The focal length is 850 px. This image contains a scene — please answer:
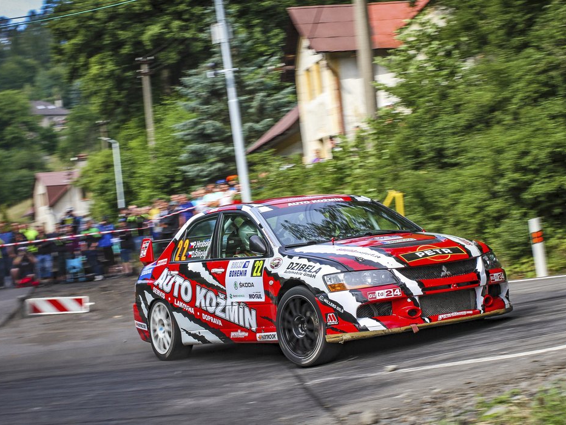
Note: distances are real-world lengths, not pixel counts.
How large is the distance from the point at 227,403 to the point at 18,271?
18.4 metres

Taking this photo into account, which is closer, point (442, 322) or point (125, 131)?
point (442, 322)

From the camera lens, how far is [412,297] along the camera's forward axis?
23.5 ft

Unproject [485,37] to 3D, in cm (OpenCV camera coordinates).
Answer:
(431, -372, 1802)

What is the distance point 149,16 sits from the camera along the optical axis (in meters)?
48.5

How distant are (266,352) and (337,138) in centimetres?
1299

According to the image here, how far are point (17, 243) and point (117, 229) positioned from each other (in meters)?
2.79

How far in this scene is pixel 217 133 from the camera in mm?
40126

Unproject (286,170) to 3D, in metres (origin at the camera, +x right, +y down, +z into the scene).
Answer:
(0.08, -1.13, 22.63)

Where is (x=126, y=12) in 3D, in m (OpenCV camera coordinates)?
(-8.82, -11.27, 47.81)

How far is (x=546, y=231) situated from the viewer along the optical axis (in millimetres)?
14574

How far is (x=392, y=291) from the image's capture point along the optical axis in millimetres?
7113

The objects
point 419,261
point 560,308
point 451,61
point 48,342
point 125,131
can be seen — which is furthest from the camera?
point 125,131

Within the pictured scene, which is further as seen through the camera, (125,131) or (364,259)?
(125,131)

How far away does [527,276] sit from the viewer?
1363cm

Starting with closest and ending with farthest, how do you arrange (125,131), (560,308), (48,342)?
1. (560,308)
2. (48,342)
3. (125,131)

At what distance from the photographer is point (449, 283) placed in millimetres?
7369

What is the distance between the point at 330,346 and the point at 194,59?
4506cm

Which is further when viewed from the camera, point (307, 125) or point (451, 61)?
point (307, 125)

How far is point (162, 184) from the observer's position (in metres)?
45.1

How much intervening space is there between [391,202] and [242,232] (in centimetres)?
828

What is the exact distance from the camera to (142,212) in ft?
78.7

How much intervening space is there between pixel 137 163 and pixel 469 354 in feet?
150
